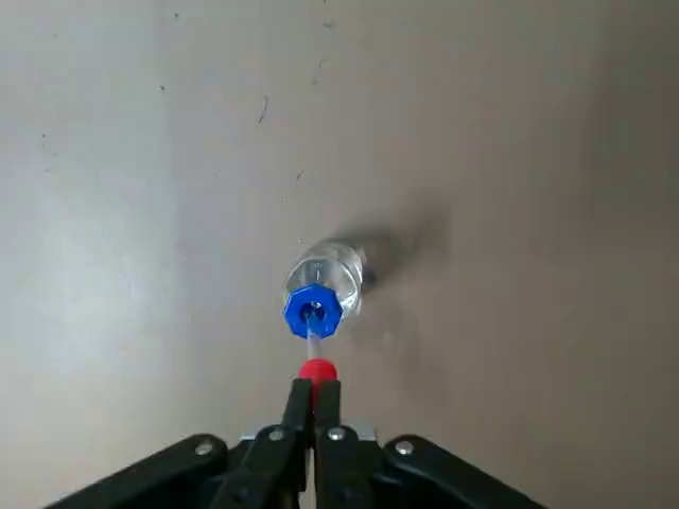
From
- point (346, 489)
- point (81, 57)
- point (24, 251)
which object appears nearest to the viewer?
point (346, 489)

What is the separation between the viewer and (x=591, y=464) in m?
0.383

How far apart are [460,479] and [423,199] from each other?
27.0 cm

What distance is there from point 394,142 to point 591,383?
27.6cm

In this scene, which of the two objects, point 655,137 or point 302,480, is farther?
point 655,137

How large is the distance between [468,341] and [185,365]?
0.864ft

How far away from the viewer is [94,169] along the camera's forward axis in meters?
0.352

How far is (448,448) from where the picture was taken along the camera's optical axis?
0.389 meters

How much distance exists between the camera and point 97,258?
1.214ft

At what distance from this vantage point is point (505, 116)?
1.048ft

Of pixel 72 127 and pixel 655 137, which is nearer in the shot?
pixel 655 137

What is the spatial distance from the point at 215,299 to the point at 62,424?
0.718ft

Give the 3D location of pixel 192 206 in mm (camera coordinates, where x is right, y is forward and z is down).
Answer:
(-128, 353, -43)

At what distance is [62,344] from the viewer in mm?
392

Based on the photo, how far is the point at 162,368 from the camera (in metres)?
0.391

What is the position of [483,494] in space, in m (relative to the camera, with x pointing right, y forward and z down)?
(0.029, 0.084, 0.049)

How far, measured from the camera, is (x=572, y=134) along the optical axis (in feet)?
1.047
